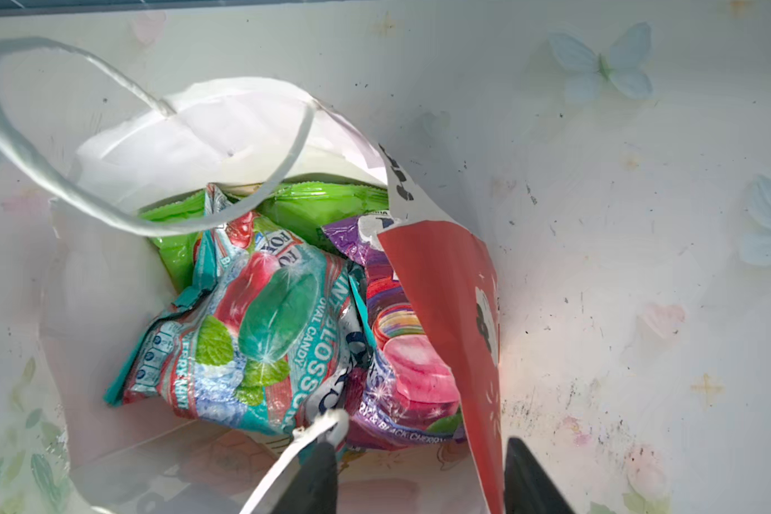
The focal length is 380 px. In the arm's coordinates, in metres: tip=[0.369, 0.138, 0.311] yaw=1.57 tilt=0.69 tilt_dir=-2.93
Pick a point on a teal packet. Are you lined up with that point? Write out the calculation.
Teal packet: at (268, 335)
Spot straight below the gripper: (444, 392)
Gap right in the image ≈ -0.090 m
Gap up in the image ≈ 0.027 m
Image right, in the arm's axes = (cos(yaw), sin(yaw)) = (cos(1.57), sin(1.57)) = (0.001, 1.000)
Image up, in the arm's axes = (-sin(yaw), cos(yaw)) = (-1.000, 0.001)
Move = gap right * image right + gap up * image up = -0.090 * (0.001, 1.000) + 0.027 * (-1.000, 0.001) = (-0.027, -0.090) m
New position = tip + move = (0.369, 0.138) + (-0.027, -0.090) = (0.342, 0.048) m
Distance to move = sqrt((-0.027)^2 + (-0.090)^2) = 0.094 m
Lined up (within 0.02 m)? 0.094 >= 0.02, so no
